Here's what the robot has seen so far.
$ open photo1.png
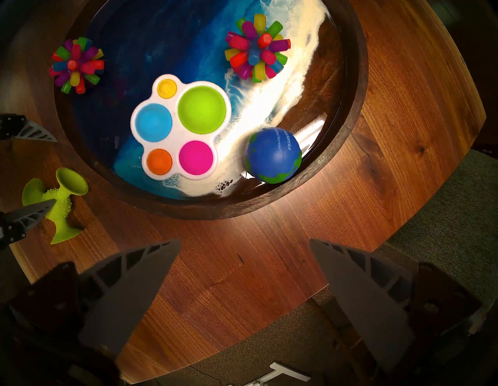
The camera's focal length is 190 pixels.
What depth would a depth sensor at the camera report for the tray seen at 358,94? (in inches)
Approximately 8.5 in.
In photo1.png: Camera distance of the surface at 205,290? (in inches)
Approximately 11.3 in.
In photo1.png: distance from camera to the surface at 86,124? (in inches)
Approximately 8.9 in.
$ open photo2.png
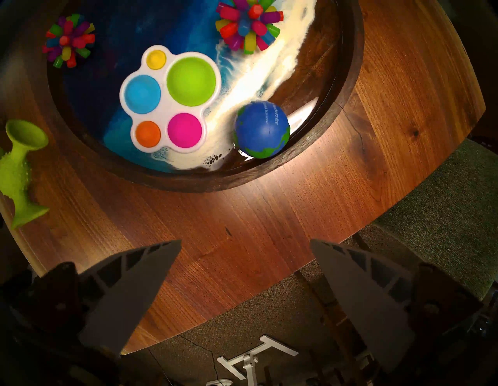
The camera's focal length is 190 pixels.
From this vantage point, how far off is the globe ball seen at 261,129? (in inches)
Approximately 7.4 in.
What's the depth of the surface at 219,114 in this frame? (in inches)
Approximately 9.4 in.
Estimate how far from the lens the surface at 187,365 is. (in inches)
Approximately 55.1 in.
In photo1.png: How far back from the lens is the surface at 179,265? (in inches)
Approximately 10.9 in.
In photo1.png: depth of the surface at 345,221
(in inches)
Approximately 11.4 in.
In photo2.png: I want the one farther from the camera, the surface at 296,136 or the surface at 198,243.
The surface at 198,243.
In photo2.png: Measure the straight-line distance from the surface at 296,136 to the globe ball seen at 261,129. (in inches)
Approximately 2.9 in.
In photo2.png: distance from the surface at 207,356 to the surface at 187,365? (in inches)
Approximately 9.4 in.
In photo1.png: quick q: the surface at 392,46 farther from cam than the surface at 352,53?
Yes.
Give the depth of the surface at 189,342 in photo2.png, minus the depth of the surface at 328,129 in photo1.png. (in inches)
41.7 in.
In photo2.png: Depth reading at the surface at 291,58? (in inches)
Approximately 9.0 in.
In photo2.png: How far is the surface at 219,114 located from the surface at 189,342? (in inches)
Approximately 67.2 in.
